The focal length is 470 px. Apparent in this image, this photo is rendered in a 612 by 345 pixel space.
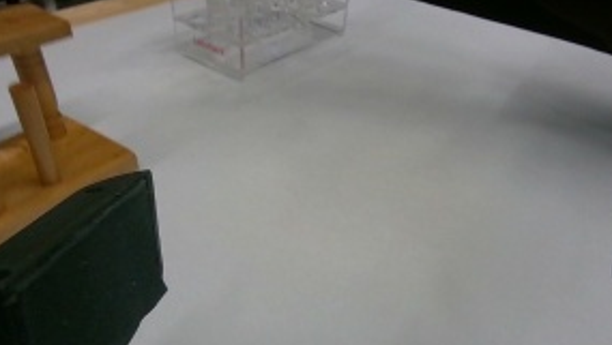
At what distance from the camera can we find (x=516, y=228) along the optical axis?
0.268m

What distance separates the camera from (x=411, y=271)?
9.42 inches

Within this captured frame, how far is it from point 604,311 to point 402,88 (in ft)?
0.788

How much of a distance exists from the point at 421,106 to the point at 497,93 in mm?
82

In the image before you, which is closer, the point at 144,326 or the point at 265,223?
the point at 144,326

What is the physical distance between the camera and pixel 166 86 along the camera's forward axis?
0.379 m

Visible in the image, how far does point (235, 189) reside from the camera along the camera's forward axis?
0.284m

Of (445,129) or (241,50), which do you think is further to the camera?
(241,50)

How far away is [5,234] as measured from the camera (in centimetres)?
23.4

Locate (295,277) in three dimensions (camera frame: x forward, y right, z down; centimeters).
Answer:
(23.3, -0.5, 5.2)

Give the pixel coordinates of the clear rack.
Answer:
[258, 11]

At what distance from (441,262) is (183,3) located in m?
0.432

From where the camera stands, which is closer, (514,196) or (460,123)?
(514,196)

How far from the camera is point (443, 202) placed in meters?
0.284

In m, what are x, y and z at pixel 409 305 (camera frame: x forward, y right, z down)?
(0.222, 0.050, 0.064)

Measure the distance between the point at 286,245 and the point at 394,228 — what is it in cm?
6.2

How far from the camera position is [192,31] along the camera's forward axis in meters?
0.468

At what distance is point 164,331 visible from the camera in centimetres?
20.7
